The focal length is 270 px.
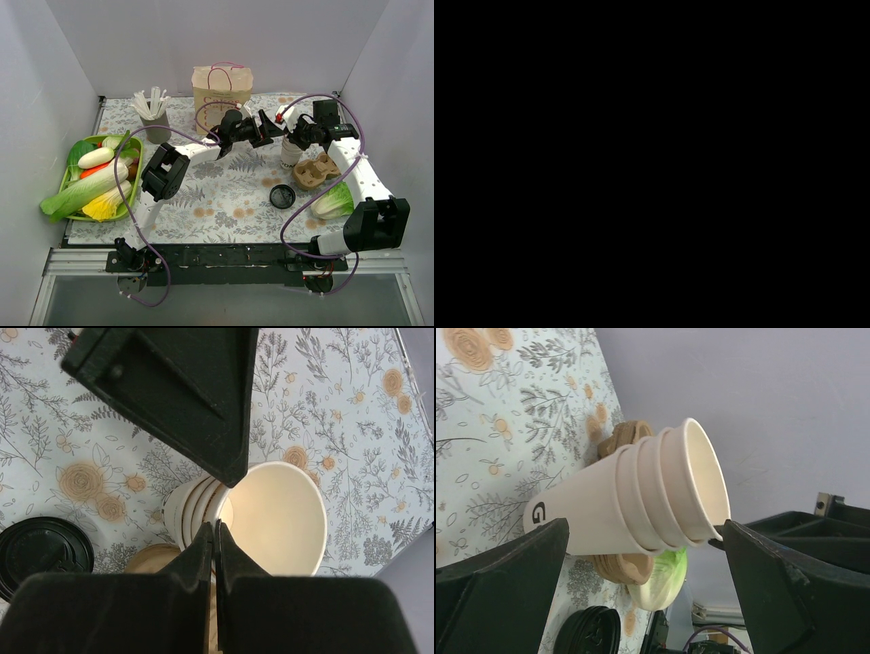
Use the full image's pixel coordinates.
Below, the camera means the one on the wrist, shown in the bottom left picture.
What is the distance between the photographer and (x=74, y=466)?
0.923ft

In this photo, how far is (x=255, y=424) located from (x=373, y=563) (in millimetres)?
305

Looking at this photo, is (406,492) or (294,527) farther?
(406,492)

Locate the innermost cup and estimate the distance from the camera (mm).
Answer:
(271, 511), 204 mm

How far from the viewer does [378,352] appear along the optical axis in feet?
1.25

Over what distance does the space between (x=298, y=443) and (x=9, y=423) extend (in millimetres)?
330

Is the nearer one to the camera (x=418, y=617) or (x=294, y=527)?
(x=294, y=527)

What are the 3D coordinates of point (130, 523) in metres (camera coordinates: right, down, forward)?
(-0.100, 0.034, 0.307)

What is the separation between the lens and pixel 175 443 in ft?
0.35

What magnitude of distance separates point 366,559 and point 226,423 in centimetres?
41.5

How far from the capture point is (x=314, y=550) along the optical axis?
0.18 metres

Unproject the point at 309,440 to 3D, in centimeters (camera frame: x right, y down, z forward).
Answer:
(12.8, -7.3, 36.6)

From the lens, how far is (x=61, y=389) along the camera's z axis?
26.9 cm

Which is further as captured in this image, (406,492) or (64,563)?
(406,492)

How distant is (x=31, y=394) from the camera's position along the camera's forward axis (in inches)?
10.29

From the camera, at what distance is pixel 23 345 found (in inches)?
10.02

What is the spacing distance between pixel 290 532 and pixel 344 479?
24.4cm

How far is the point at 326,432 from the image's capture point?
372 mm
